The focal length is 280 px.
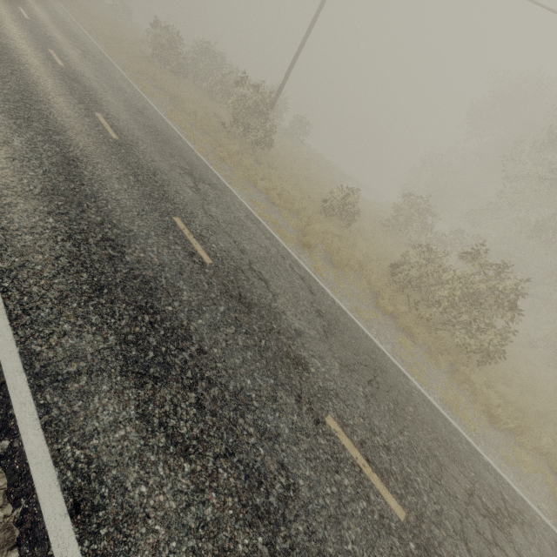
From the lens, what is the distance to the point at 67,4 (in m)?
22.2

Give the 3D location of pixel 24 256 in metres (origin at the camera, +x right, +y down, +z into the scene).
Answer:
(-4.03, -0.35, 4.42)

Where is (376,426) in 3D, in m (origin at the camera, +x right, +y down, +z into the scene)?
(1.90, 2.88, 5.41)

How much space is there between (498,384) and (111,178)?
13780mm

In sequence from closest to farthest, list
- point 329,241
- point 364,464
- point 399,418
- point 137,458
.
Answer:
point 137,458, point 364,464, point 399,418, point 329,241

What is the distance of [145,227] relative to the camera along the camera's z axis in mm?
6328

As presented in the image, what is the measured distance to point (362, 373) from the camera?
644 cm

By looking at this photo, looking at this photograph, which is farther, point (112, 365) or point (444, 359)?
point (444, 359)

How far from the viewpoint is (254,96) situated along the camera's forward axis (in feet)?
53.4

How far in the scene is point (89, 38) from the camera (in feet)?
56.5

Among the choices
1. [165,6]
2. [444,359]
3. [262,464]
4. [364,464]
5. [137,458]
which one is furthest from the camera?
[165,6]

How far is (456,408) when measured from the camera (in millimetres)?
7773

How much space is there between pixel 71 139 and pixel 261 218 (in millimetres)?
6001

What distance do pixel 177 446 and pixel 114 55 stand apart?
23.2 metres

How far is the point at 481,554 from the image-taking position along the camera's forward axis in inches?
178

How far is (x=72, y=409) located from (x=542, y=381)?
1766cm

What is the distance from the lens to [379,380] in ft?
21.6

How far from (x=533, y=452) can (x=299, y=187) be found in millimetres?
13790

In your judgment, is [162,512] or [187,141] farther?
[187,141]

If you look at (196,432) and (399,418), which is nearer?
(196,432)

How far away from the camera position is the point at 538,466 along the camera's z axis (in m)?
7.81

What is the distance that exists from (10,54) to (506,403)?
20205mm

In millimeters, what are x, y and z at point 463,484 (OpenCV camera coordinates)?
(3652, 4065, 5500)
